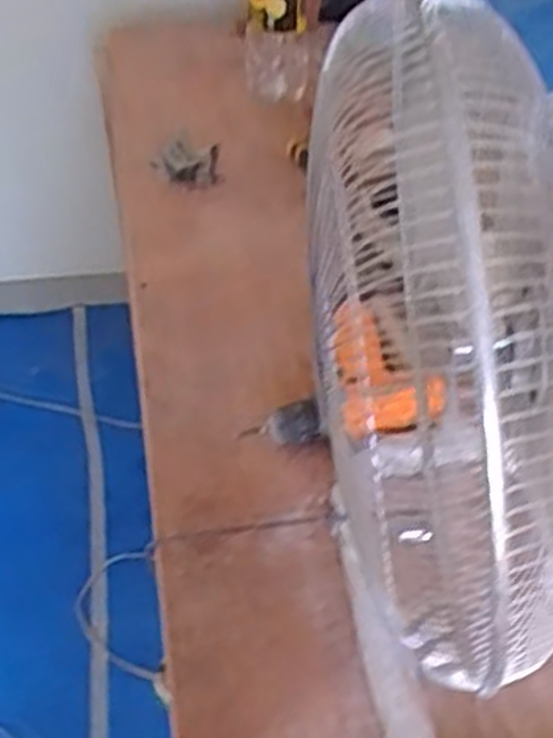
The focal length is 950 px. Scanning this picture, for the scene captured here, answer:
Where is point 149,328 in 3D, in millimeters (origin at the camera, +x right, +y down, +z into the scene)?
(-148, -46, 1147)

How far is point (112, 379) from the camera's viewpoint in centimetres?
197.3

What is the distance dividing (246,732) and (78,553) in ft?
3.32

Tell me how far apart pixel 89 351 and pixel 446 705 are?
4.745ft

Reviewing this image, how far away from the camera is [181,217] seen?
1.22 metres

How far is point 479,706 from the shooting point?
78.1cm

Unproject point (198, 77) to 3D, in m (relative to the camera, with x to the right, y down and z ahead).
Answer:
(-0.113, -0.434, 1.494)

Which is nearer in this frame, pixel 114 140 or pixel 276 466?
pixel 276 466

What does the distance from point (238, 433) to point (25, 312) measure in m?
1.27

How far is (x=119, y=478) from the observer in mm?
1769

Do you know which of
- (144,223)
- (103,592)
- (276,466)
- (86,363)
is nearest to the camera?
(276,466)

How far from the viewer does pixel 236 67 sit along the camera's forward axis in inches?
55.90

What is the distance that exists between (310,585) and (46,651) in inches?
34.89

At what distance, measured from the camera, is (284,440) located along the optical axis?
955 millimetres

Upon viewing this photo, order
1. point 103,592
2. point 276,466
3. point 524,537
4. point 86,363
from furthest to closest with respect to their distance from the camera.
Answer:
point 86,363
point 103,592
point 276,466
point 524,537

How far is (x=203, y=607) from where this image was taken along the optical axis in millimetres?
853

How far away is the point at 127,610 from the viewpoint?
1620mm

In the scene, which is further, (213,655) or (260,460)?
(260,460)

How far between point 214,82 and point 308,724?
101.2 cm

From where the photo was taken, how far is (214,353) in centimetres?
107.5

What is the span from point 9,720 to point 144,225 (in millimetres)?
827

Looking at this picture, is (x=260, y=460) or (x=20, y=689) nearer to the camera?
(x=260, y=460)

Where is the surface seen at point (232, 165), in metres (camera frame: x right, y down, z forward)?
(-0.055, -0.266, 1.298)
